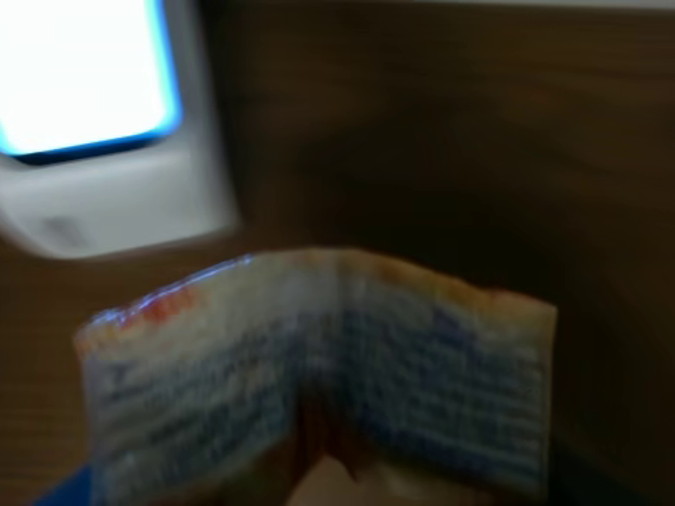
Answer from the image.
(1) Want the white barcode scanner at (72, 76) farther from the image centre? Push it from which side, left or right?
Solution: Right
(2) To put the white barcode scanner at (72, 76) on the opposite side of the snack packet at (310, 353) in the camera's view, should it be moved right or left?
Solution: Right
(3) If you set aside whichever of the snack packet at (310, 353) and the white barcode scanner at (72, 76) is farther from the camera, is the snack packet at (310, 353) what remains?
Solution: Yes
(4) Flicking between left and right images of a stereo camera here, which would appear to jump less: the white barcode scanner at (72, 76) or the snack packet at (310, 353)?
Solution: The white barcode scanner
